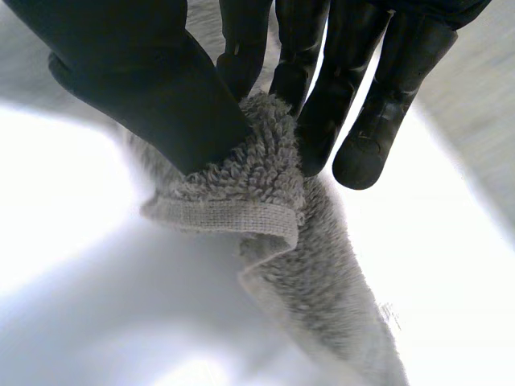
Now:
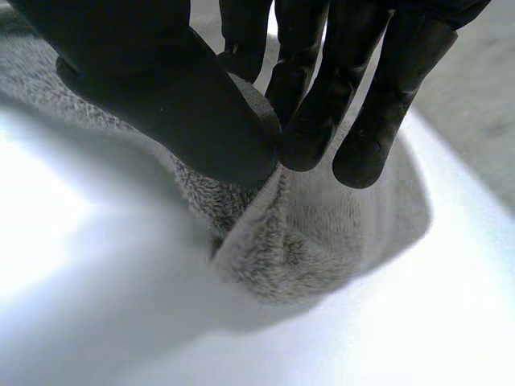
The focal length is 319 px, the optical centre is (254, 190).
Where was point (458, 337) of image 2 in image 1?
[419, 291]
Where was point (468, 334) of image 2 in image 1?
[427, 290]
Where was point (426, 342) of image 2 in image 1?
[395, 293]
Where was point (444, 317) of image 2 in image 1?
[411, 276]
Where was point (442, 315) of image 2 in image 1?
[410, 275]
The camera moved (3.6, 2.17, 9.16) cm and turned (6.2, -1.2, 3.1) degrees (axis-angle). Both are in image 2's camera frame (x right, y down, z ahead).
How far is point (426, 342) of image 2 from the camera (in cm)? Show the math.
Same point in image 1: (395, 293)
Lens distortion: small
With the camera's turn undone = (395, 293) rotated by (-6.2, 1.2, -3.1) degrees = (416, 325)
Disparity in y = 325 - 342 = -17 px
Pixels from centre = 325 - 190 = 135 px
Depth = (focal length × move down - pixels from centre × move ahead) / disparity = (319 × 2.17 - 135 × 9.16) / (-17) = (692.23 - 1236.6) / (-17) = -544.37 / (-17) = 32.0 cm
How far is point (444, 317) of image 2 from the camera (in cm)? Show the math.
Same point in image 1: (411, 276)
Lens distortion: small
With the camera's turn undone = (411, 276) rotated by (-6.2, 1.2, -3.1) degrees = (431, 306)
Disparity in x = 431 - 444 = -13 px
Pixels from centre = 431 - 254 = 177 px
Depth = (focal length × move right - pixels from centre × move ahead) / disparity = (319 × 3.6 - 177 × 9.16) / (-13) = (1148.4 - 1621.32) / (-13) = -472.92 / (-13) = 36.4 cm
